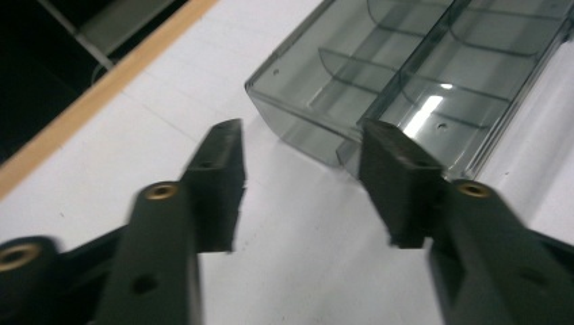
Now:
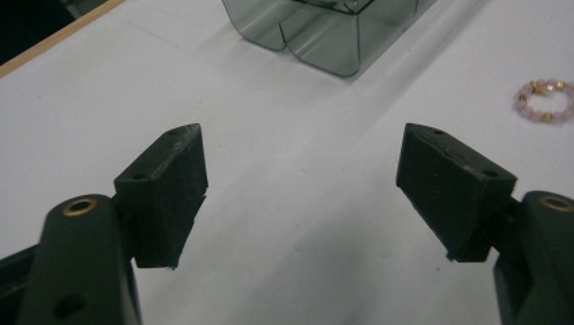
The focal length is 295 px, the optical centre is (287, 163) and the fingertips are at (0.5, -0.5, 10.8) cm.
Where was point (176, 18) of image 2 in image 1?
[197, 101]
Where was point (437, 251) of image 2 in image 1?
out of view
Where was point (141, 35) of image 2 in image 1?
[161, 127]
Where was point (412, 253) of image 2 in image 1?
out of view
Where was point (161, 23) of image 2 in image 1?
[182, 109]
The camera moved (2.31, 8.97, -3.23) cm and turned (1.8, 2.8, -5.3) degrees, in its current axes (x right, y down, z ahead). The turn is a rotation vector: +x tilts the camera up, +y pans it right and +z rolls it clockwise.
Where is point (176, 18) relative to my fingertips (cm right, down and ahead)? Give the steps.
In image 1: (197, 101)
Lens distortion: small
Without the rotation = (197, 101) rotated by (-1.8, -2.8, 5.3) degrees = (187, 101)
Shift in y = 101 - 18 = 83 px
Pixels from centre = 101 - 163 = -62 px
Depth = (focal length × move down - pixels from centre × move ahead) / shift = (295 × 8.97 - (-62) × (-3.23)) / 83 = (2646.15 - 200.26) / 83 = 2445.89 / 83 = 29.5 cm
Right of the camera ≈ -11.2 cm
Down from the camera ≈ -14.7 cm
Offset = (right, down, depth) - fingertips = (-11.2, -14.7, 29.5) - (0.5, -0.5, 10.8) = (-11.7, -14.2, 18.7) cm
If I closed now, would that point be between the fingertips? no
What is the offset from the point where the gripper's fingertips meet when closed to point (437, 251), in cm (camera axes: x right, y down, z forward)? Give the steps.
In image 1: out of view, so can't triangulate
Depth ≈ 11.8 cm
Right of the camera = (x - centre x) × depth / focal length = (437 - 287) × 11.8 / 295 = 6.0 cm
Down from the camera = (y - centre y) × depth / focal length = (251 - 163) × 11.8 / 295 = 3.5 cm
Offset = (right, down, depth) - fingertips = (6.0, 3.5, 11.8) - (0.5, -0.5, 10.8) = (5.5, 4.0, 1.0) cm
If I closed now, would that point be between the fingertips? no
